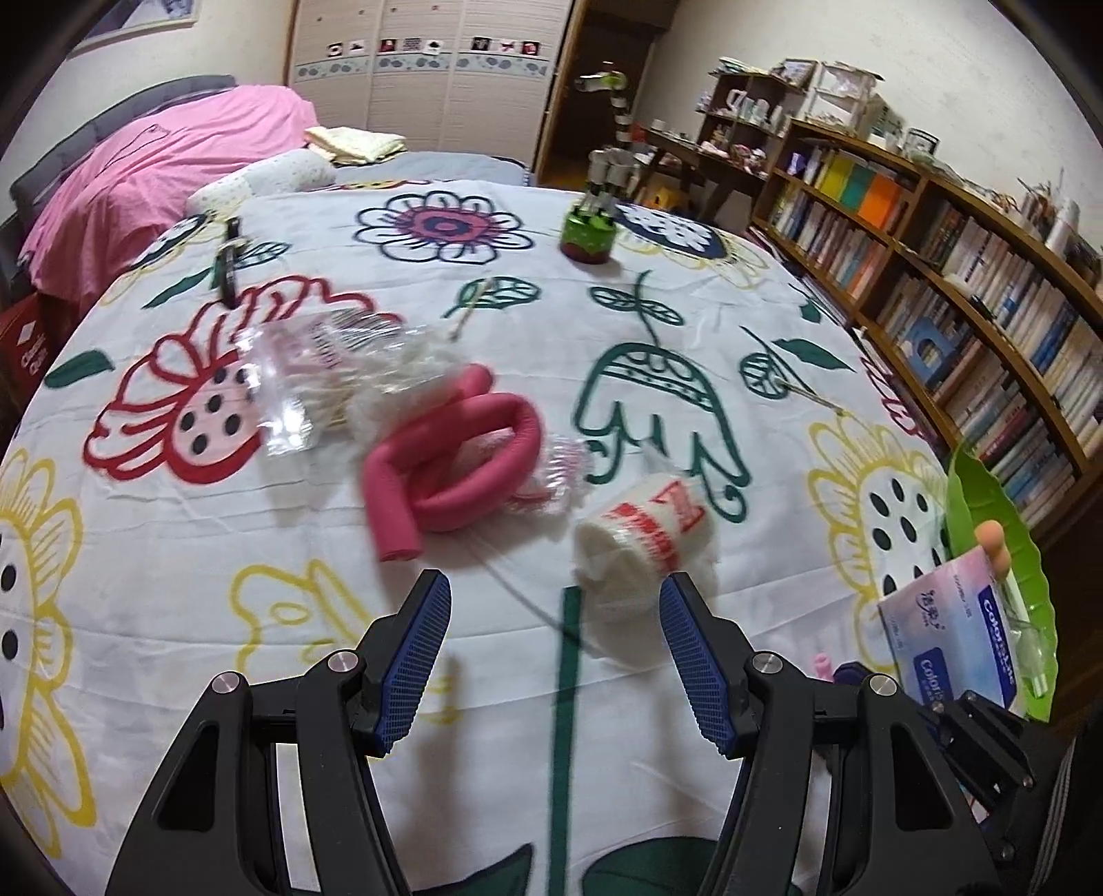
Give your best guess for how wide the pink foam tube at x=396, y=521 is. ~1.6 in
Depth of the flowered bedspread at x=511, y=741 from the viewer? ~4.5 in
What distance is the pink foam tube at x=396, y=521 from the camera at? ~5.1 in
